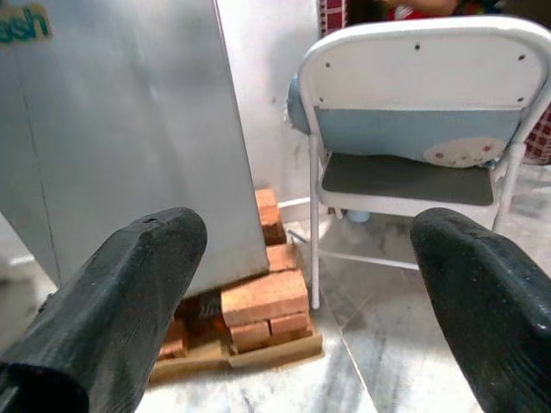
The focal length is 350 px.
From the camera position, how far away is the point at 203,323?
95.6 centimetres

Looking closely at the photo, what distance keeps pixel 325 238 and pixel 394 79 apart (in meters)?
0.65

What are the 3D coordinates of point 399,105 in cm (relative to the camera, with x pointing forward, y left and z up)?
(62.3, -22.1, 17.7)

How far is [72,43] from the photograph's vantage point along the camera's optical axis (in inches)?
19.01

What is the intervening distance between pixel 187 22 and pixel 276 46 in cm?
48.2

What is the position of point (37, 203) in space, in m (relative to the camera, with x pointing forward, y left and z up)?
(0.597, 0.412, 0.001)

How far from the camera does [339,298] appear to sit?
3.154 feet

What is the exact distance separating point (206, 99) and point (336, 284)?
65.2 cm

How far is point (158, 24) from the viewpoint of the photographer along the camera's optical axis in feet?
1.64

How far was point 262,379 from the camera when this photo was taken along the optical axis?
0.83 meters

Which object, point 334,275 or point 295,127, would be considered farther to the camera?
point 334,275

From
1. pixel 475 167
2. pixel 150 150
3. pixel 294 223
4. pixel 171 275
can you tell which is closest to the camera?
pixel 171 275

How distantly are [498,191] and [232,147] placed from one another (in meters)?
0.52

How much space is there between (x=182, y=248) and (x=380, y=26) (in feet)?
1.73

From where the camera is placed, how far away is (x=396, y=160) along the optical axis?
0.79 meters

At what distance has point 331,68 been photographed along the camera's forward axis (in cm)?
58.7

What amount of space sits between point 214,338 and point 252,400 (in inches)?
7.46

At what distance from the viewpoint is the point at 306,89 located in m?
0.65

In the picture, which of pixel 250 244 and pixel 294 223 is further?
pixel 294 223

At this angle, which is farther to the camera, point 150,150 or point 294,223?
point 294,223

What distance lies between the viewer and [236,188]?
0.69m

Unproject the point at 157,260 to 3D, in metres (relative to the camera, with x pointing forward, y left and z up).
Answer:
(0.074, 0.025, -0.012)

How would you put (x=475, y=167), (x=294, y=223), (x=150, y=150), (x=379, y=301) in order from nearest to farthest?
(x=150, y=150), (x=475, y=167), (x=379, y=301), (x=294, y=223)
